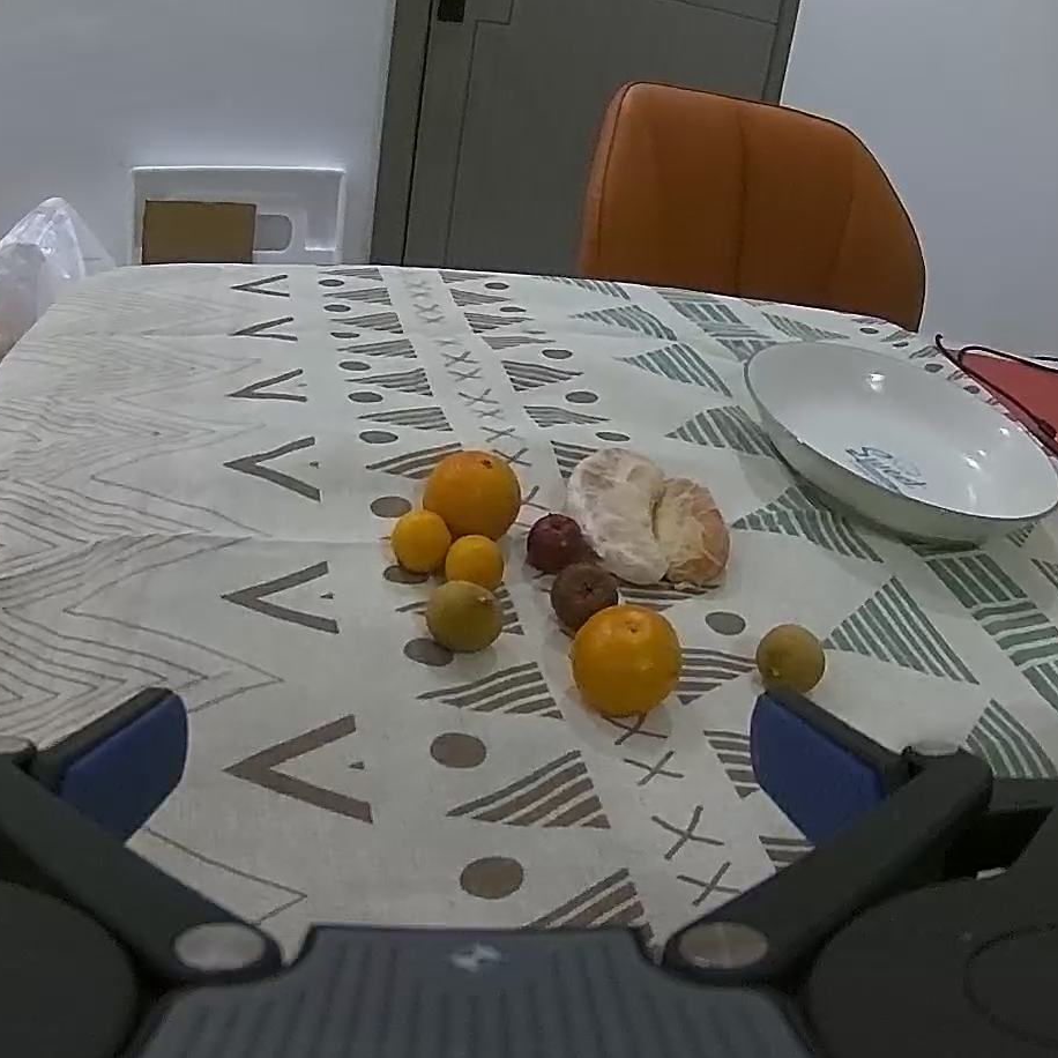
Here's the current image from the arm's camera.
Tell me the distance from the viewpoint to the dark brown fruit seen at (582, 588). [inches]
The dark brown fruit seen at (582, 588) sits about 12.6 inches away.

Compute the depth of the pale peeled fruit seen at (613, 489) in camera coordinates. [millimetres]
Estimated at 384 millimetres.

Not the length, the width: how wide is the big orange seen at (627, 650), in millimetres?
Something like 37 millimetres.

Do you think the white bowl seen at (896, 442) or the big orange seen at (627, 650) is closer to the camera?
It looks like the big orange is nearer.

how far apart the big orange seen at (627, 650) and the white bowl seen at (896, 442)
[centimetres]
Approximately 31.9 centimetres.

